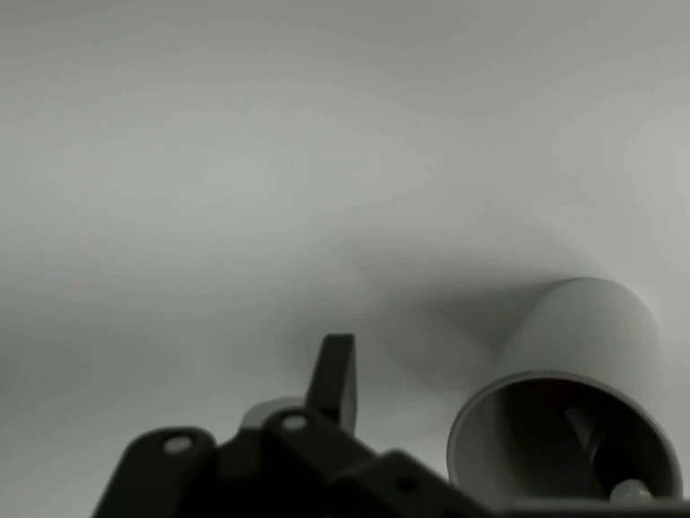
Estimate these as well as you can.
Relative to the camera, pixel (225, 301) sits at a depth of 44.8 cm.
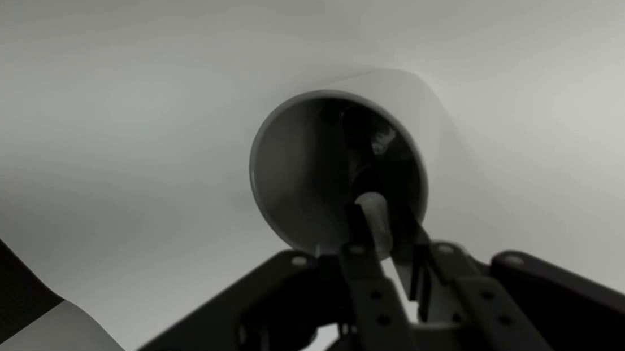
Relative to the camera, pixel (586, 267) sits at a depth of 29.4 cm.
